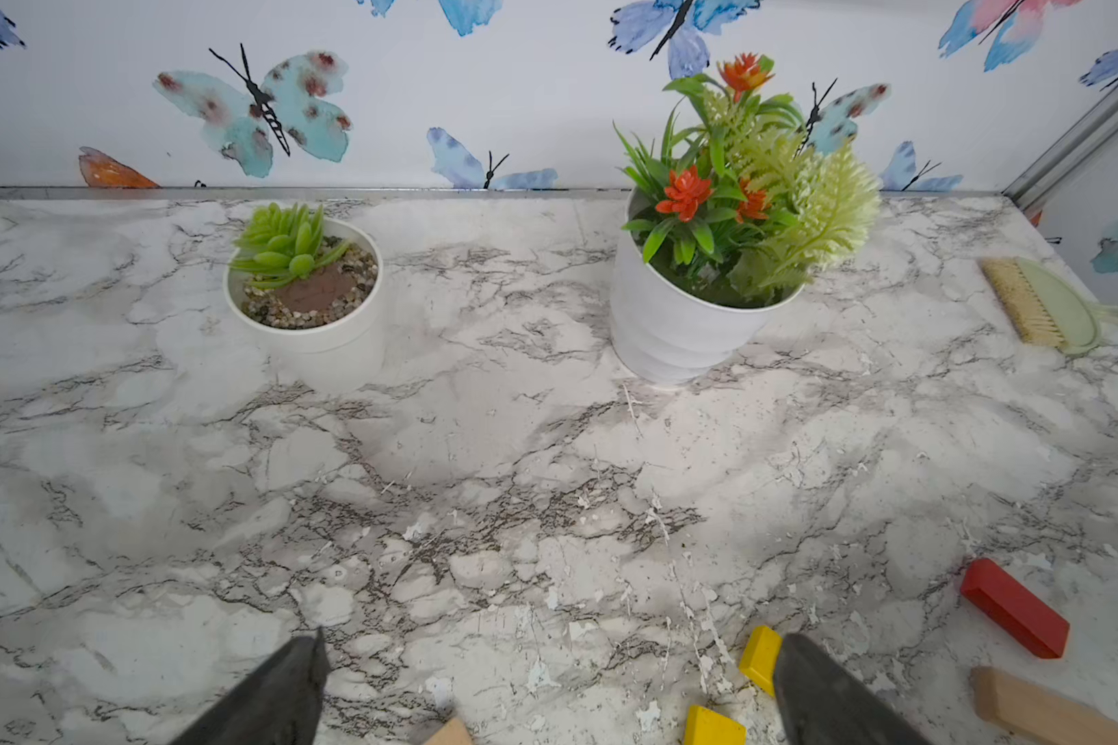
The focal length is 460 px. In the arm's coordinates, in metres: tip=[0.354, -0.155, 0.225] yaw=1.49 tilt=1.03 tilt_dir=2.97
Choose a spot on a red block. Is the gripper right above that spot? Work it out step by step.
Red block: at (992, 587)
Spot straight below the gripper: (484, 683)
Offset right in the image: about 0.356 m
Offset up in the image: about 0.055 m
Image right, in the arm's axes = (cos(yaw), sin(yaw)) = (cos(1.49), sin(1.49)) = (0.081, 0.997)
Image up, in the arm's axes = (-sin(yaw), cos(yaw)) = (-0.997, 0.081)
Move = offset right * image right + offset up * image up = 0.356 * (0.081, 0.997) + 0.055 * (-0.997, 0.081) = (-0.026, 0.359) m
Goal = tip + move = (0.354, -0.155) + (-0.026, 0.359) = (0.328, 0.204) m
Distance to move = sqrt((-0.026)^2 + 0.359^2) = 0.360 m
Lined up (within 0.02 m)? 0.360 >= 0.02, so no
